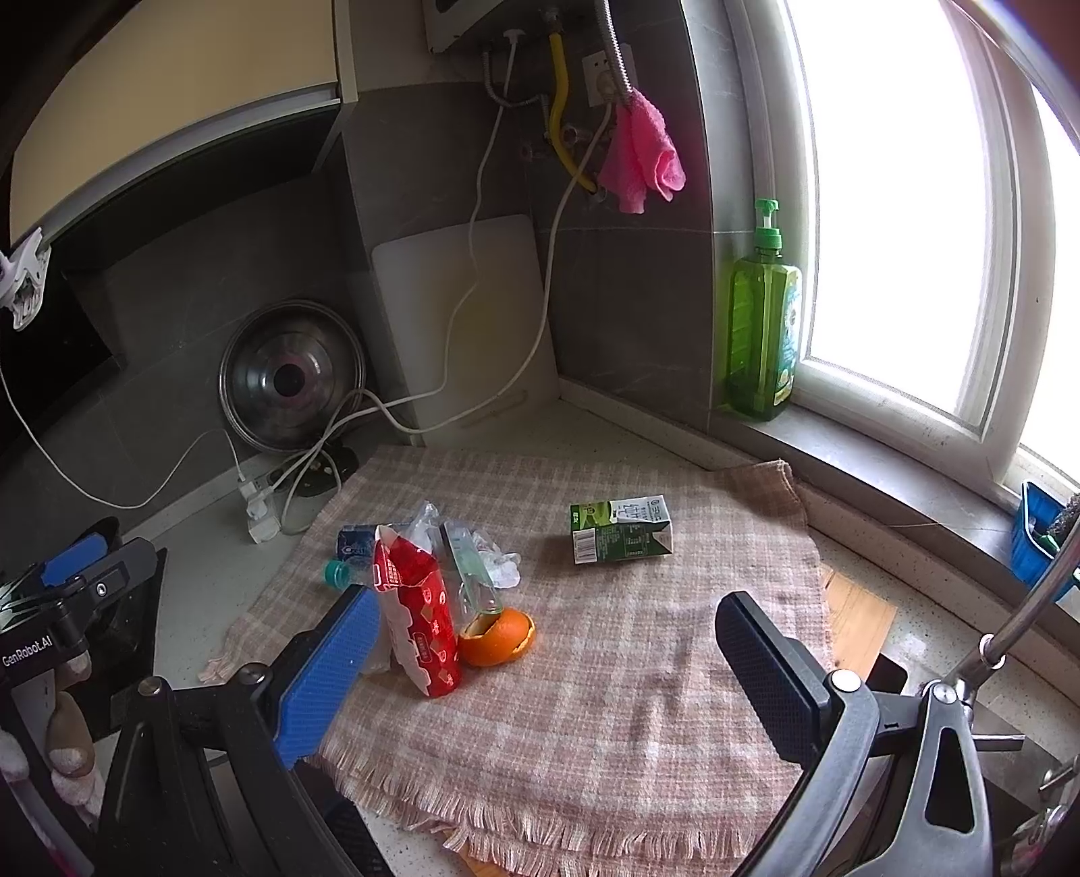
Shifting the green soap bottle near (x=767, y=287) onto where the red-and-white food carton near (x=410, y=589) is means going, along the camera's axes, 36.3 centimeters to the left, 30.2 centimeters down and 14.8 centimeters back.
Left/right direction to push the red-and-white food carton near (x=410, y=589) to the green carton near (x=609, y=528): right.
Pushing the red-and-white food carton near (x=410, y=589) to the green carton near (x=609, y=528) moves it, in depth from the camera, farther
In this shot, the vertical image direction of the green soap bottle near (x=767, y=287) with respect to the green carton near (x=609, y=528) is up.
